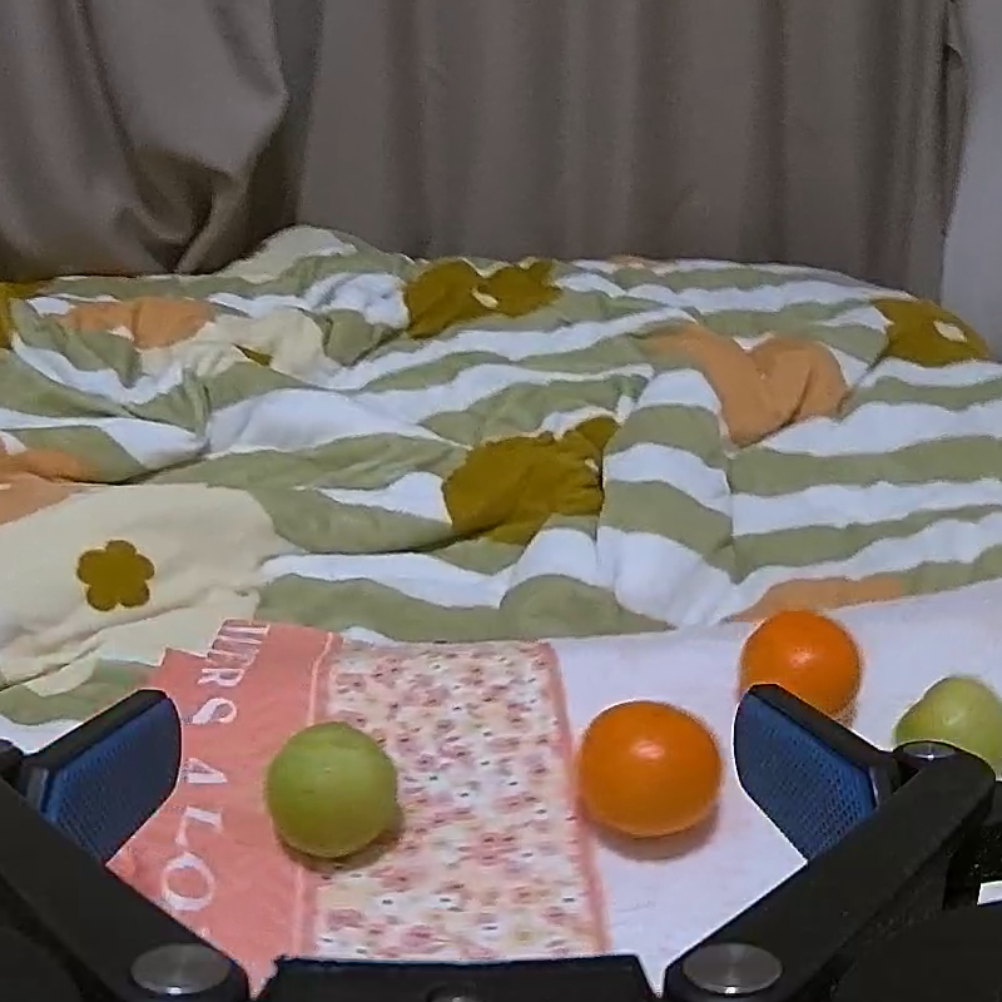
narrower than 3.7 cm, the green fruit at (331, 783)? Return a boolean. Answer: false
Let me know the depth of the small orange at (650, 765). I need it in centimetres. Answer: 33.8 cm
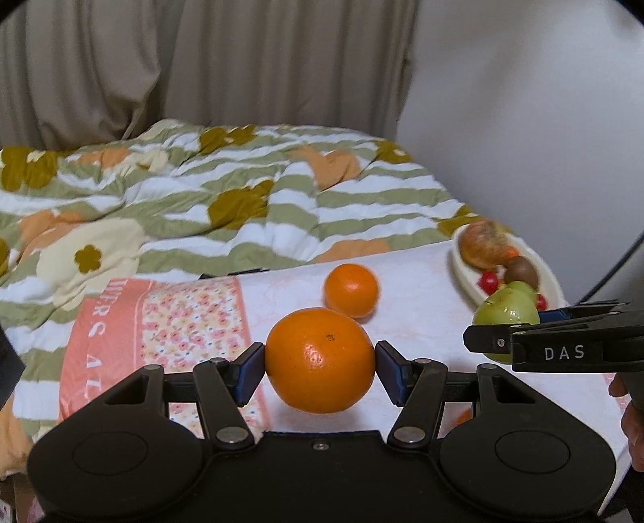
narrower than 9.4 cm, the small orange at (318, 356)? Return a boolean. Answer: true
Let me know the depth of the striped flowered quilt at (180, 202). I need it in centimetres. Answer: 67.2 cm
